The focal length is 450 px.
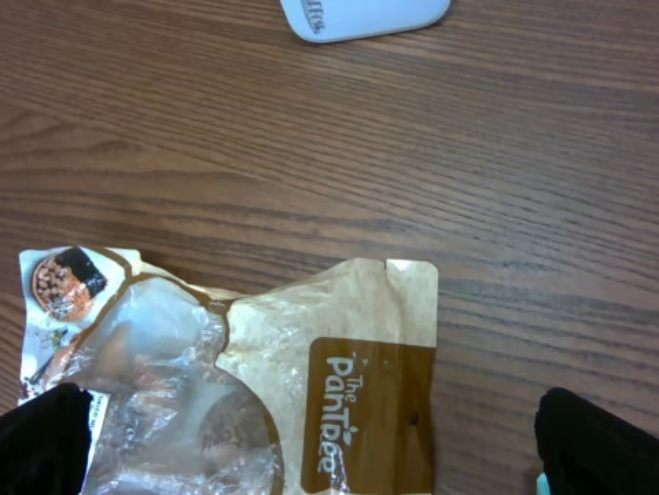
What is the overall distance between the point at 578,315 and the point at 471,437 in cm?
7.9

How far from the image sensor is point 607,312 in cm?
21.4

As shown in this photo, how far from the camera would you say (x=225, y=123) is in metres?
0.272

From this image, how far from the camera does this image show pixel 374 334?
215 mm

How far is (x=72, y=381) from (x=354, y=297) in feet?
0.514

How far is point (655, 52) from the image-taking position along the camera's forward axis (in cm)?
22.6

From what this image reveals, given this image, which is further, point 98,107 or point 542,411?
point 98,107

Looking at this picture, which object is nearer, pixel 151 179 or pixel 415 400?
pixel 415 400

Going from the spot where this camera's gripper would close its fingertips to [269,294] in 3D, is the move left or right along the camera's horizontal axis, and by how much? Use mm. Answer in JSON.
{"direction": "left", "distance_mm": 28}

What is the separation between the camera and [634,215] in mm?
218

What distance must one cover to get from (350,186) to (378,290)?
0.062m

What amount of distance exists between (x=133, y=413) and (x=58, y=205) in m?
0.152

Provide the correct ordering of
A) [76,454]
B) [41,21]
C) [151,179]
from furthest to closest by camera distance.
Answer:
[41,21] > [151,179] > [76,454]

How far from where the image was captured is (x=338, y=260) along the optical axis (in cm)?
24.6

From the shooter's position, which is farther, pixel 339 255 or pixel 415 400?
pixel 339 255

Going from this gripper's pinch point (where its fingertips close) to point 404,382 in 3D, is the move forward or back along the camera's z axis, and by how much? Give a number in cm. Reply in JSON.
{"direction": "forward", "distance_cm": 11.9}

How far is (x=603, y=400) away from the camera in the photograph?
0.210m

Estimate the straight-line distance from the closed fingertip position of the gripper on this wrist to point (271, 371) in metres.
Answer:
0.119

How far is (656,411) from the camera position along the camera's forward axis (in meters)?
0.205

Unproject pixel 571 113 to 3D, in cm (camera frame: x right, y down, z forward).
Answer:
(12.6, -6.9, 23.0)

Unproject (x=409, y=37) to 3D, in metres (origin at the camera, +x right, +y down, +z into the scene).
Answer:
(0.046, -0.120, 0.255)

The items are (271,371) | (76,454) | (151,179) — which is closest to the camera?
(76,454)

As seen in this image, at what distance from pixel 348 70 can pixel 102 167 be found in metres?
0.169

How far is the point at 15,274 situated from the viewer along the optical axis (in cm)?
29.0

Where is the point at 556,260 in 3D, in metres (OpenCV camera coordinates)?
(0.113, 0.006, 0.222)

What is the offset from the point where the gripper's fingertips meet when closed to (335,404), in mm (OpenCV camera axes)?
(4, 37, 108)

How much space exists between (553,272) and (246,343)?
0.510ft
